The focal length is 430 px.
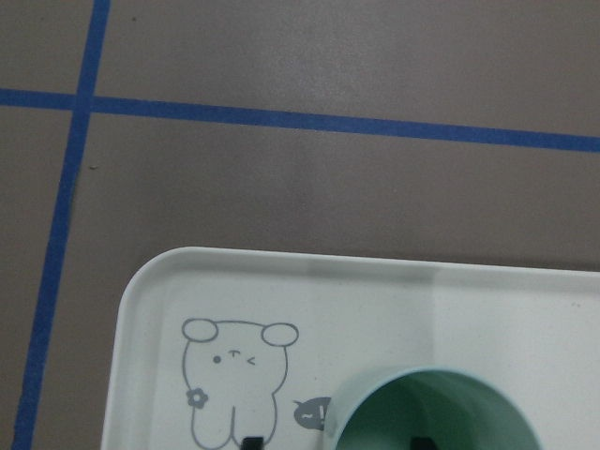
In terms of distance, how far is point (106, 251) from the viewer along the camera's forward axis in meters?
0.229

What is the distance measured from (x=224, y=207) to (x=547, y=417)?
0.669 ft

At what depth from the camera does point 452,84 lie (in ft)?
0.855

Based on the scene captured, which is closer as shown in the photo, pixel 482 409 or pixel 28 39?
pixel 482 409

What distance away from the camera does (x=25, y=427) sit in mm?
211

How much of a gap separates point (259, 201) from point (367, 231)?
63 mm

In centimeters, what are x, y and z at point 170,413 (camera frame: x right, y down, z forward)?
(-6.4, 9.4, 21.3)

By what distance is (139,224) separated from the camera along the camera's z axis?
233mm

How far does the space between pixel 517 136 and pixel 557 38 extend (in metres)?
0.074

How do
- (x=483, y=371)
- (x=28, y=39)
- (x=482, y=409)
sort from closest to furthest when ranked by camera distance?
(x=482, y=409), (x=483, y=371), (x=28, y=39)

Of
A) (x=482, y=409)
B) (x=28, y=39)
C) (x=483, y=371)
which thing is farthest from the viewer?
(x=28, y=39)

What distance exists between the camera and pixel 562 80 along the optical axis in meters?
0.266

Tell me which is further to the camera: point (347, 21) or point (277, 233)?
point (347, 21)

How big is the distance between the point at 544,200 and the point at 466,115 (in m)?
0.066

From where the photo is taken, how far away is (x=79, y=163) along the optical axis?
238mm

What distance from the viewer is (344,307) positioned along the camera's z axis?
229mm

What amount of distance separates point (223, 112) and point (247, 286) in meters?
0.101

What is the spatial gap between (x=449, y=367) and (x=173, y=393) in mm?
142

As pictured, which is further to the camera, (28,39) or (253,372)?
(28,39)

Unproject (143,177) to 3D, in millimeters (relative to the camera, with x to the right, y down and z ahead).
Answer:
(-86, -25, 238)

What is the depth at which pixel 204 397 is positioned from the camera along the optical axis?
21.6cm

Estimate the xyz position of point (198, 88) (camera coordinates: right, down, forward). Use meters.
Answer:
(-0.059, -0.078, 0.250)

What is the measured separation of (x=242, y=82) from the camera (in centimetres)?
25.2
